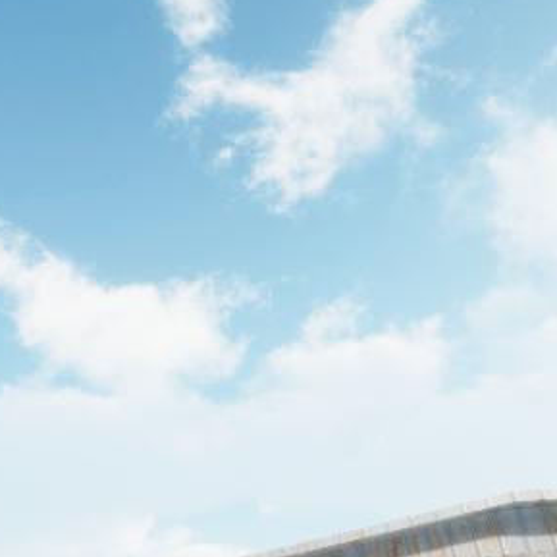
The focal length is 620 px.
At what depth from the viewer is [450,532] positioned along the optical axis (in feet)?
42.0

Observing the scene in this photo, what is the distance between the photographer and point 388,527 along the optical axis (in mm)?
12489

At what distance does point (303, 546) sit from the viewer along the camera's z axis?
1258 cm

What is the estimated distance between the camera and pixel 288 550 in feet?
41.3

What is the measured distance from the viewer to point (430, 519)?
12.4 m
